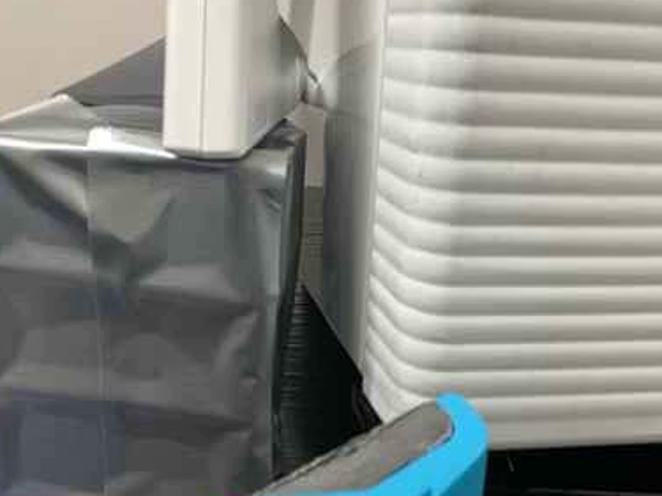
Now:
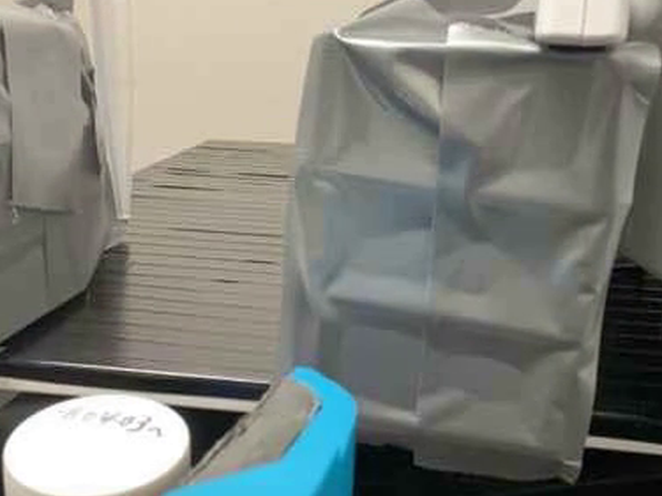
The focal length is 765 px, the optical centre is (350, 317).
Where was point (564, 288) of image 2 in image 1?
[229, 373]
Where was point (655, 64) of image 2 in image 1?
[281, 173]
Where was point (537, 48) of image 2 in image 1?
[173, 155]
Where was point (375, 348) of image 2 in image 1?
[55, 435]
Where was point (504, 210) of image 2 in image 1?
[163, 303]
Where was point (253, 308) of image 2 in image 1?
out of view
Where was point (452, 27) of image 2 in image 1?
[95, 130]
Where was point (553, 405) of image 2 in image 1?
[233, 481]
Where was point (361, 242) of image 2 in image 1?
[27, 333]
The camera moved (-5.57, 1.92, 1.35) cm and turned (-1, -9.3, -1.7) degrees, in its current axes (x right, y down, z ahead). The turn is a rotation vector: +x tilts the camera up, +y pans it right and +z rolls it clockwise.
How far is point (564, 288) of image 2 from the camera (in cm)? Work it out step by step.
Match in image 1: (229, 373)
Lens distortion: small
With the camera's turn undone = (229, 373) rotated by (1, 9.3, 1.7) degrees = (353, 357)
Parallax in x = 353 - 564 = -211 px
Pixels from centre = 353 - 350 = 3 px
Depth = (focal length * move right - pixels from centre * move ahead) / parallax = (765 * (-5.57) - 3 * 1.35) / (-211) = (-4261.05 - 4.05) / (-211) = -4265.1 / (-211) = 20.2 cm
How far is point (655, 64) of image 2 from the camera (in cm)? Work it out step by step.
Match in image 1: (281, 173)
Lens distortion: small
With the camera's turn undone = (281, 173) rotated by (1, 9.3, 1.7) degrees = (410, 159)
Parallax in x = 410 - 655 = -245 px
Pixels from centre = 410 - 350 = 60 px
Depth = (focal length * move right - pixels from centre * move ahead) / parallax = (765 * (-5.57) - 60 * 1.35) / (-245) = (-4261.05 - 81) / (-245) = -4342.05 / (-245) = 17.7 cm
